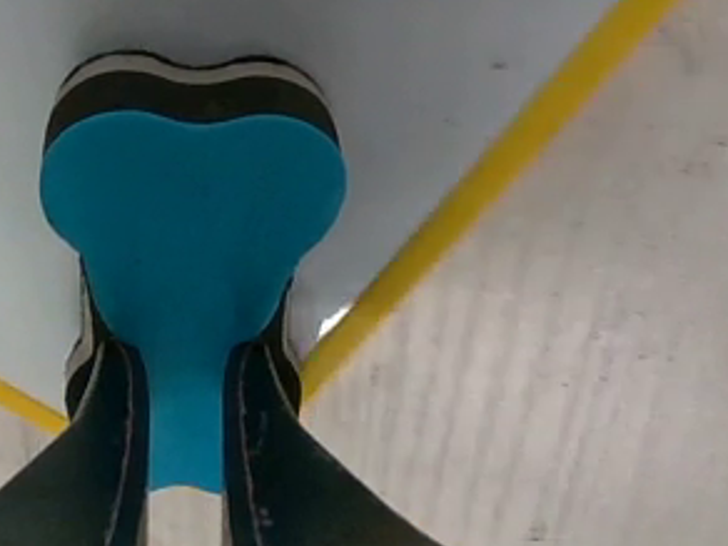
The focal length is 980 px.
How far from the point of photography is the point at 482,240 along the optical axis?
0.154 m

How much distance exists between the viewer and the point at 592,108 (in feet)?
0.458

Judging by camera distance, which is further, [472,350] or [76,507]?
[472,350]

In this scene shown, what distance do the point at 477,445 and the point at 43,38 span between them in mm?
102

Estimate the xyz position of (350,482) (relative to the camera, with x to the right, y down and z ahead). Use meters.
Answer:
(-0.002, 0.020, 0.095)

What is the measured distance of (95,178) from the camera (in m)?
0.124

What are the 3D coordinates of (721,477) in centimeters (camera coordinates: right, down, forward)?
(5.9, 3.4, 17.6)

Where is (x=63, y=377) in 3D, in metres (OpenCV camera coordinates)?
(-0.057, 0.020, 0.180)

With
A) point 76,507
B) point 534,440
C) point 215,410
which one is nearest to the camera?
point 76,507

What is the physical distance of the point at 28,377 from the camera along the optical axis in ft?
0.594

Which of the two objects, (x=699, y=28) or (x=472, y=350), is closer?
(x=699, y=28)

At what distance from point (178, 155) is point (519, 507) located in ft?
0.325

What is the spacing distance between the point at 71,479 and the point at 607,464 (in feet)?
0.370

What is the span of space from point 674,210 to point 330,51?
5.4cm

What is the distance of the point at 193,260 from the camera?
13.5 cm

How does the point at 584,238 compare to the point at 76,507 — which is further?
the point at 584,238

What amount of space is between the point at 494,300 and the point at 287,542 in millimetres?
88

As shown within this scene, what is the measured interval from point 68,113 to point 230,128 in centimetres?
2.2

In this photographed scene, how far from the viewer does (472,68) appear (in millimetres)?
138

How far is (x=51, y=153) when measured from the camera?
0.398 feet

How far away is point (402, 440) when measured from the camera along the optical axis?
18.0 centimetres

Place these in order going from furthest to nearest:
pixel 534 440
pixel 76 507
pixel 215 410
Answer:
1. pixel 534 440
2. pixel 215 410
3. pixel 76 507

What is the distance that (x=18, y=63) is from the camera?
0.143 meters
